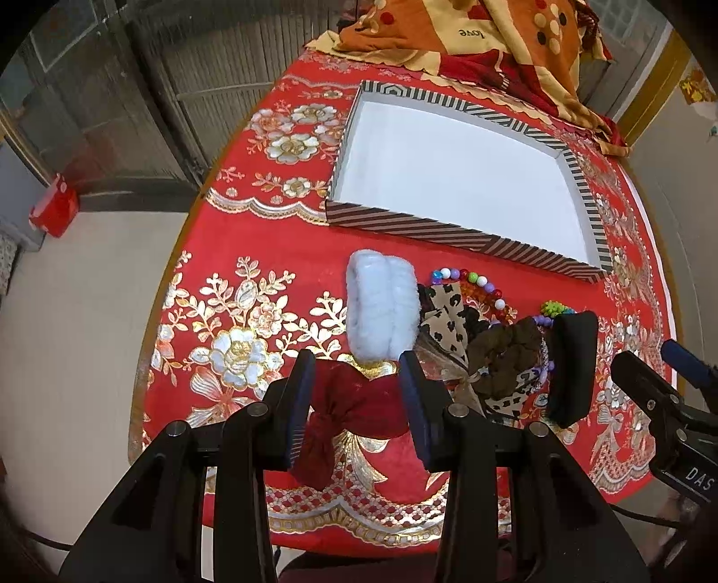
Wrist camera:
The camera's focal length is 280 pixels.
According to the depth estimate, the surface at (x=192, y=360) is 8 in from the camera.
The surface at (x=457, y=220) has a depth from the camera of 10 in.
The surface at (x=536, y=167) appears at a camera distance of 12 in.
